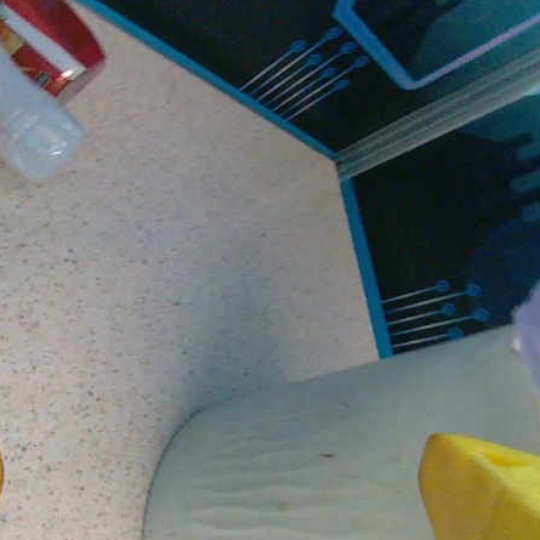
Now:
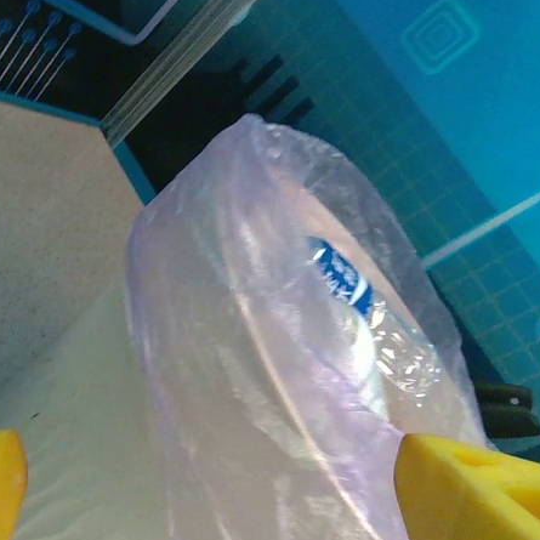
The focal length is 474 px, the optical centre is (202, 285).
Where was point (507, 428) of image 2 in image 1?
out of view
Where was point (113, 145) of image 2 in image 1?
[340, 181]
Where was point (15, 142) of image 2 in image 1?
[264, 160]
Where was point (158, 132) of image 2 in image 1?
[392, 182]
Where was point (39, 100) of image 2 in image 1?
[290, 120]
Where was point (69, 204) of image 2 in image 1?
[294, 237]
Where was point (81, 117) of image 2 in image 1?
[321, 145]
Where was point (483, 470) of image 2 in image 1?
on the gripper
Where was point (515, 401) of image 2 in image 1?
out of view
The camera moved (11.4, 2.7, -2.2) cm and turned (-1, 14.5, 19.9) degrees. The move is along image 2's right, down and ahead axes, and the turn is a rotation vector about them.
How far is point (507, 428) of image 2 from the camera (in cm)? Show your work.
Match in image 1: out of view, so can't triangulate
Estimated depth ≈ 47.2 cm
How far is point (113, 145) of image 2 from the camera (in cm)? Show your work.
Match in image 1: (340, 181)
Lens distortion: small
Without the rotation = (340, 181) rotated by (1, -14.5, -19.9) degrees = (176, 156)
Shift in x = 176 - 113 = 63 px
Pixels from centre = 176 - 202 = -26 px
Depth = (focal length · move right - pixels from centre · move ahead) / shift = (474 · 11.4 - (-26) · (-2.2)) / 63 = (5403.6 - 57.2) / 63 = 5346.4 / 63 = 84.9 cm
